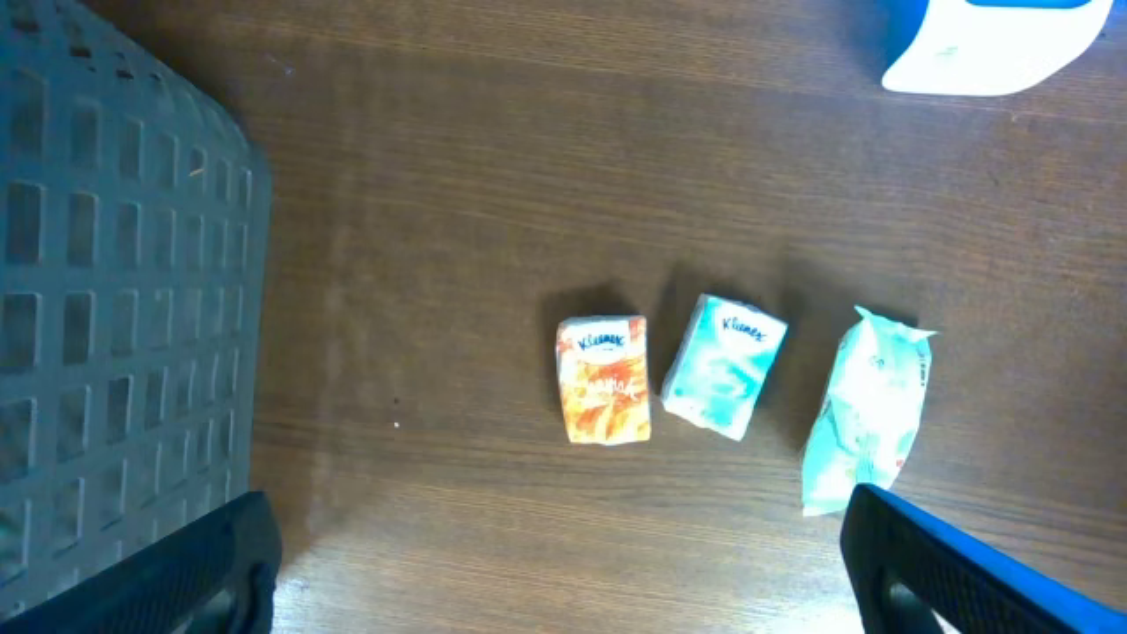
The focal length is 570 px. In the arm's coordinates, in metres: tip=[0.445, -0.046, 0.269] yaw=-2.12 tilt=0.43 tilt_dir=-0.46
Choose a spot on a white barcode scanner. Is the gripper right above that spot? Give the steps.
White barcode scanner: pixel (976, 46)
Where the gripper would land: (579, 364)
Error right in the image ≈ 0.211 m
Error up in the image ≈ 0.177 m
Image right, in the arm's axes = (cos(yaw), sin(yaw)) = (cos(-2.12), sin(-2.12)) = (-0.522, -0.853)
Image up, in the arm's axes = (-sin(yaw), cos(yaw)) = (0.853, -0.522)
Move = error right × image right + error up × image up = 0.211 × (-0.522, -0.853) + 0.177 × (0.853, -0.522) = (0.041, -0.272) m
New position = tip + move = (0.445, -0.046) + (0.041, -0.272) = (0.486, -0.318) m
Length of the move = √(0.041² + (-0.272)²) = 0.275 m
Lined up (within 0.02 m)? 0.275 ≥ 0.02, so no
